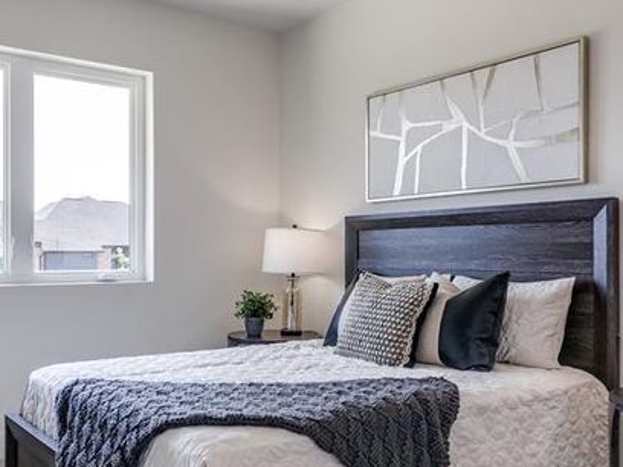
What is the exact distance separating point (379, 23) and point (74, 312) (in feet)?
8.15

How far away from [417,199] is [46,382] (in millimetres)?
2222

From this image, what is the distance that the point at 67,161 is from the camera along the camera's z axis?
3901 millimetres

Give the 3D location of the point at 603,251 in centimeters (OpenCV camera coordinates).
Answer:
(122, 8, 300)

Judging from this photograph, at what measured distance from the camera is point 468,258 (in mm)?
3484

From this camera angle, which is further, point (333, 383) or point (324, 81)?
point (324, 81)

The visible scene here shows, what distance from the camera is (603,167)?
122 inches

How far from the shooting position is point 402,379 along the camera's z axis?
2.46 m

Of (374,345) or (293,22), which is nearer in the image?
(374,345)

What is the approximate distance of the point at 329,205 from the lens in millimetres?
4430

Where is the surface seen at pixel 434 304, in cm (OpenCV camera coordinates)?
(53, 32, 305)

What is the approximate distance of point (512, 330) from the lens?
9.99 feet

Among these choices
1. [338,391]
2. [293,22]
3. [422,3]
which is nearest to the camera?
[338,391]

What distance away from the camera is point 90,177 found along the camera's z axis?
4.00 meters

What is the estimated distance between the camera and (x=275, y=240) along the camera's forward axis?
425 centimetres

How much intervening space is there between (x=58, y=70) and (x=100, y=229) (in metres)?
0.97

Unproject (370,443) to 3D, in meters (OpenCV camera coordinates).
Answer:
(0.16, 0.61, 1.95)

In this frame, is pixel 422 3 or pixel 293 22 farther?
pixel 293 22

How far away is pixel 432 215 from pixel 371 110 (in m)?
0.83

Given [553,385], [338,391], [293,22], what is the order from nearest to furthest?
[338,391] → [553,385] → [293,22]

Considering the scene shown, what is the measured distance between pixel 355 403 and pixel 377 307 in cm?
109

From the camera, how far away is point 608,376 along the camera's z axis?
2.95 meters

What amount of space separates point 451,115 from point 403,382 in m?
1.76
